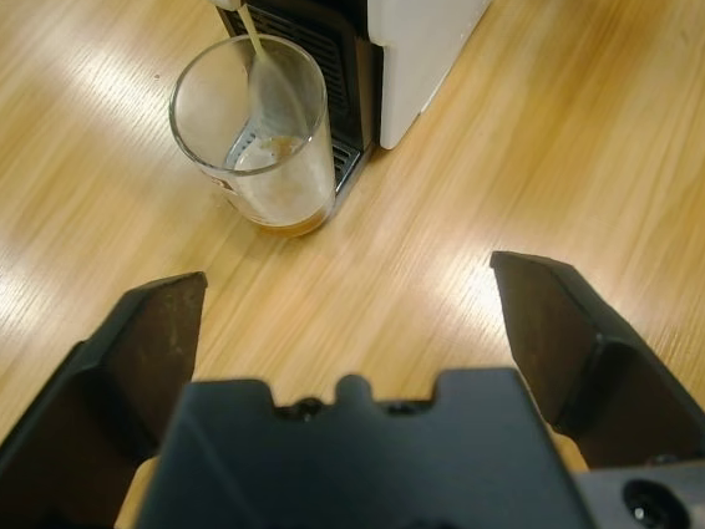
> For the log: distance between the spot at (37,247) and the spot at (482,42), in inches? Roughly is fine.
15 in.
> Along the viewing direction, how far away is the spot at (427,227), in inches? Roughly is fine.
11 in.
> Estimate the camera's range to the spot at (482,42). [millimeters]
311 mm.
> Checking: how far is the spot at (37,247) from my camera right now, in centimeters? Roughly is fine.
28 cm.
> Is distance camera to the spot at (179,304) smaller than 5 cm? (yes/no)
No.
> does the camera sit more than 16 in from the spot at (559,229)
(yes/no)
No.
